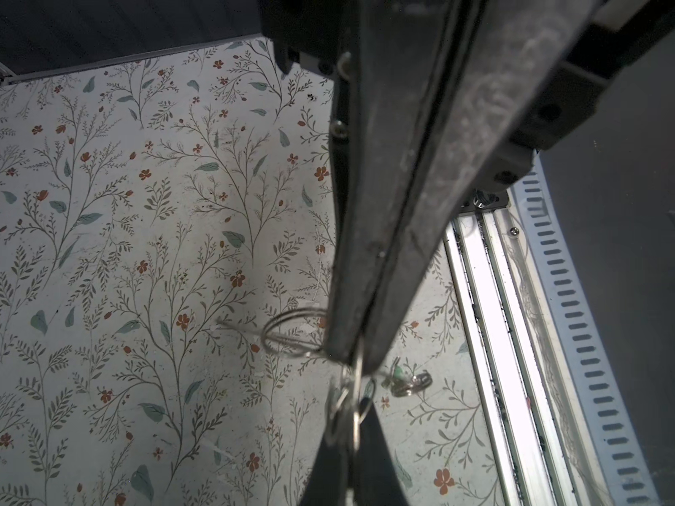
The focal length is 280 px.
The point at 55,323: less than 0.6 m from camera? Yes
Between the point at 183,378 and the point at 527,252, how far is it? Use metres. 0.407 m
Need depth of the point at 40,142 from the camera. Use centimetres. 45.3 cm
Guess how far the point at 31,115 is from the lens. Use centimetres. 47.2 cm
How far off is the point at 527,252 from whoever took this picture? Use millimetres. 313 mm
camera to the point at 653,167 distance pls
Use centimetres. 32.0 cm
